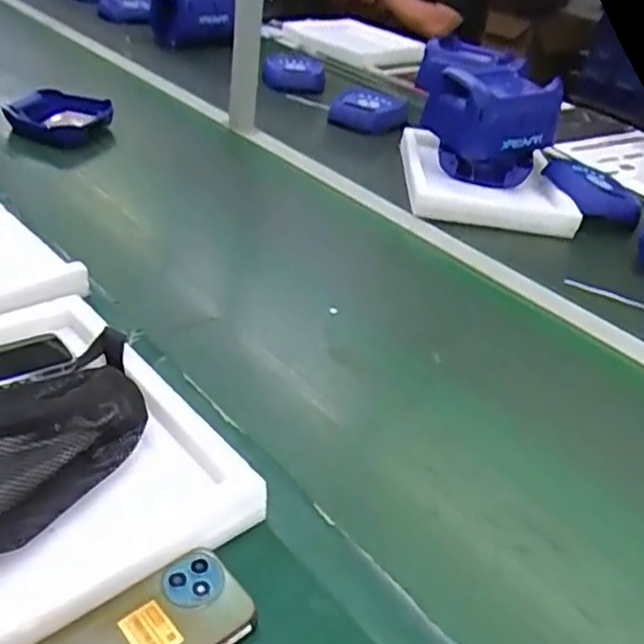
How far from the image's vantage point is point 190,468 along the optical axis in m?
0.59

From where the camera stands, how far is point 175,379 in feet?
2.46

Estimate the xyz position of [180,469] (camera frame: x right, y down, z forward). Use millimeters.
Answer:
(-123, 128, 592)

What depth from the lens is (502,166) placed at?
131.0cm

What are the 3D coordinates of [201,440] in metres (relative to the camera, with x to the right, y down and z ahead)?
(-0.109, 0.107, 0.615)

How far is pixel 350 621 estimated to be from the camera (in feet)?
1.71

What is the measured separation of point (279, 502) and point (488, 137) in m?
0.91

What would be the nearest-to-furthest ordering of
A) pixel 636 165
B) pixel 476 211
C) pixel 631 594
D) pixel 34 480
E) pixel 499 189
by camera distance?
1. pixel 34 480
2. pixel 631 594
3. pixel 476 211
4. pixel 499 189
5. pixel 636 165

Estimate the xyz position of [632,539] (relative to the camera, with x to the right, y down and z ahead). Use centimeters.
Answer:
(38.0, 26.7, 83.7)

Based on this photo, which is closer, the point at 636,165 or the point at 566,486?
the point at 566,486

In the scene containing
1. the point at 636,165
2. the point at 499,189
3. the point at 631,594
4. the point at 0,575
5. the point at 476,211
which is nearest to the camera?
the point at 0,575

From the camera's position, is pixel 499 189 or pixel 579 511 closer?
pixel 579 511

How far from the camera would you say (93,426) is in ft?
1.96

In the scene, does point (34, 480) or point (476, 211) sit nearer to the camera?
point (34, 480)

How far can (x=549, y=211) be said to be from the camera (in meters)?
1.21

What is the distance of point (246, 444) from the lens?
68.1cm

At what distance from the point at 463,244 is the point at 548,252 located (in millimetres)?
177

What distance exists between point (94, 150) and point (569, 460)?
38.04 inches

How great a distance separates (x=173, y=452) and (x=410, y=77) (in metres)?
1.79

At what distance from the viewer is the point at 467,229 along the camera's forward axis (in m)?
1.24

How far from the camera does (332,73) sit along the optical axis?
1.94 m

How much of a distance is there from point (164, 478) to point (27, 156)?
0.84 meters

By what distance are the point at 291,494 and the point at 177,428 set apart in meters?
0.12
